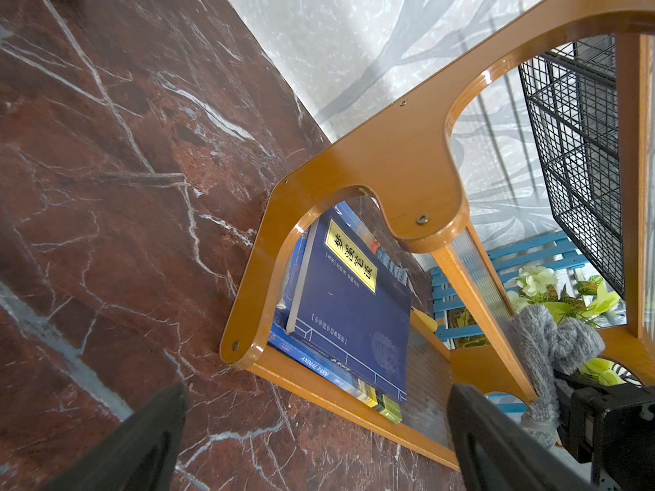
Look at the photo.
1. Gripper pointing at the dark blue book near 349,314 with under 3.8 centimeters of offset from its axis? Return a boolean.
false
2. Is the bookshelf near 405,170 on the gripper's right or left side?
right
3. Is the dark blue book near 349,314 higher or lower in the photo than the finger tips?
higher
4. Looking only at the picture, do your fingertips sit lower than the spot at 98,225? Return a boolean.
true
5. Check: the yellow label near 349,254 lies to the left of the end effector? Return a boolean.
false
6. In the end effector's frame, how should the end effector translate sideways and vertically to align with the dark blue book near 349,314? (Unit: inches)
right: 1 / down: 3
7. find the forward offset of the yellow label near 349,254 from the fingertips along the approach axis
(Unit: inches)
7
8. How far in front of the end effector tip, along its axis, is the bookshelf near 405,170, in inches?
4
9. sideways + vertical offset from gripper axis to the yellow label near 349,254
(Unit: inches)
right: 1 / down: 2
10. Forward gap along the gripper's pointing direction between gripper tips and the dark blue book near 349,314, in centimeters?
14
